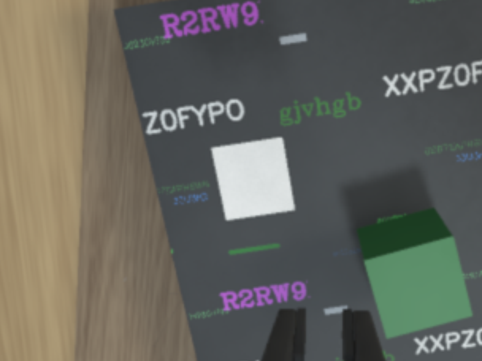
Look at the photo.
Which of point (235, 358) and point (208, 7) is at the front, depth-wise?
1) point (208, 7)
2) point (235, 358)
1
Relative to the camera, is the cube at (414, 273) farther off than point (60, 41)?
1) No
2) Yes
1
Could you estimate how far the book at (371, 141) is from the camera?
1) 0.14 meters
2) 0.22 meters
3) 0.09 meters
2
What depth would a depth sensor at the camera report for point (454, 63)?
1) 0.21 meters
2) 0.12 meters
1
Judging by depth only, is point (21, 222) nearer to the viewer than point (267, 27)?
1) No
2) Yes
1
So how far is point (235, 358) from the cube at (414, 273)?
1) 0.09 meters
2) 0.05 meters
1
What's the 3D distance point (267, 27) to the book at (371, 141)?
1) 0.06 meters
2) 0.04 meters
1
